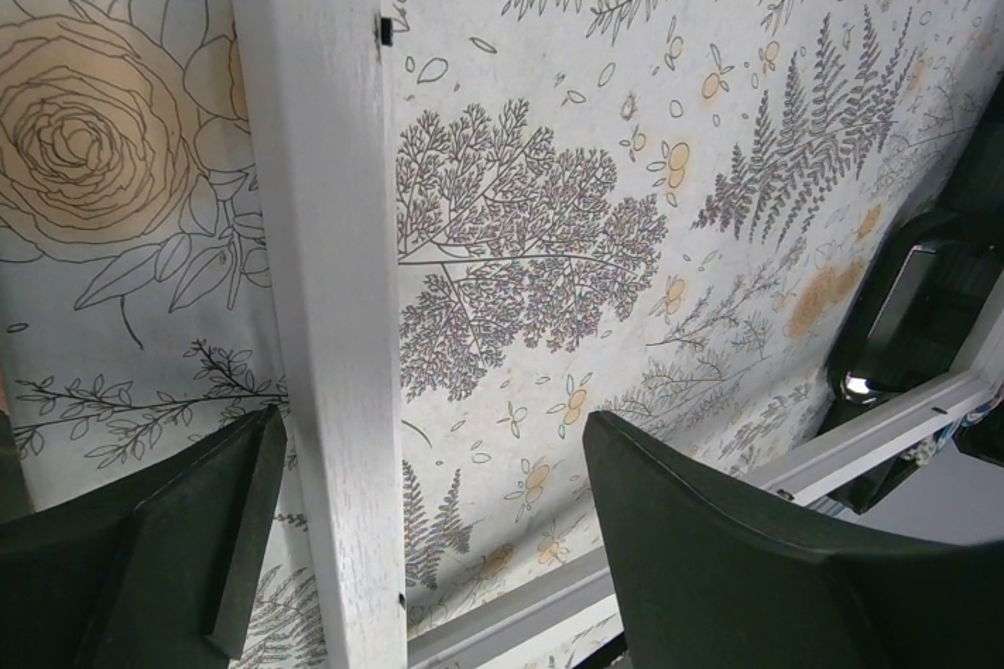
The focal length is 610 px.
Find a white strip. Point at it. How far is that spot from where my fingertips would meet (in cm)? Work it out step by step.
Where the fingertips would meet: pixel (433, 417), depth ≈ 14.9 cm
White strip: pixel (308, 37), depth ≈ 10.3 cm
Forward = object depth - fingertip depth = 10.3 - 14.9 = -4.6 cm
Right of the fingertips ≈ -2.1 cm
Down from the fingertips ≈ -7.1 cm
Straight-line distance = sqrt(forward^2 + right^2 + down^2) = sqrt((-4.6)^2 + (-2.1)^2 + (-7.1)^2) = 8.7 cm
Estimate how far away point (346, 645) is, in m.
0.184
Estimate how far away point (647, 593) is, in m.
0.105
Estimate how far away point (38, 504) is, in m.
0.129
